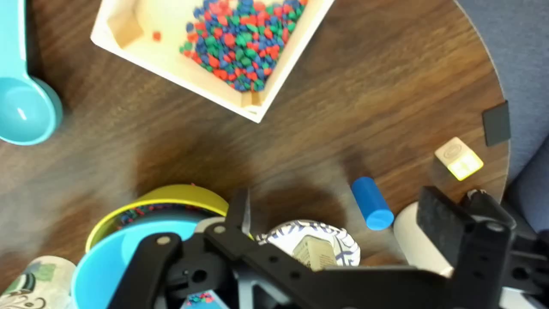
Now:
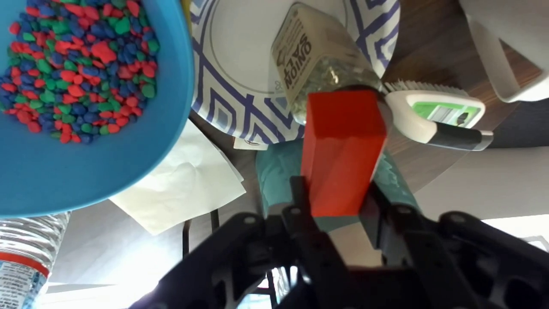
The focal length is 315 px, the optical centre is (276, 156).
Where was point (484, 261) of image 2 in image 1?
on the gripper
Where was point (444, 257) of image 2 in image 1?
on the gripper
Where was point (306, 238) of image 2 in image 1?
on the gripper
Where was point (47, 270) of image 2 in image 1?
out of view
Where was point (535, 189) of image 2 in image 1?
out of view
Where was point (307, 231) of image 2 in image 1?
on the gripper
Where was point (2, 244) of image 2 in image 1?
out of view
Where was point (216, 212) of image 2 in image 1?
out of view
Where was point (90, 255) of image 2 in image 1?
out of view
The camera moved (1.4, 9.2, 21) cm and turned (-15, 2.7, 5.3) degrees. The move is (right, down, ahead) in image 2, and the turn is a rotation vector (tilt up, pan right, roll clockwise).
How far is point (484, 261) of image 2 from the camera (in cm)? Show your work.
Match in image 1: it moves with the camera, so can't triangulate
Estimated depth ≈ 11.0 cm
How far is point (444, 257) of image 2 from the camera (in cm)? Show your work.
Match in image 1: it moves with the camera, so can't triangulate
Estimated depth ≈ 9.2 cm
